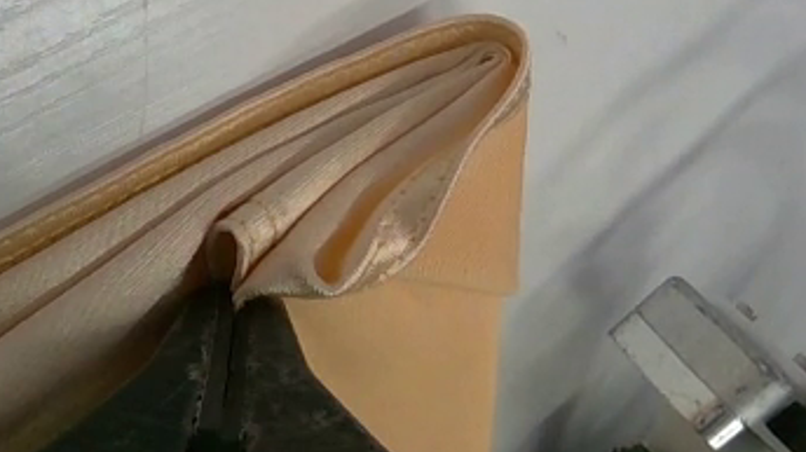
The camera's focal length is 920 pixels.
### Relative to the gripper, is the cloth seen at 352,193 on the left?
no

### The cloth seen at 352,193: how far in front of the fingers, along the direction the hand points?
Estimated 1.3 centimetres.

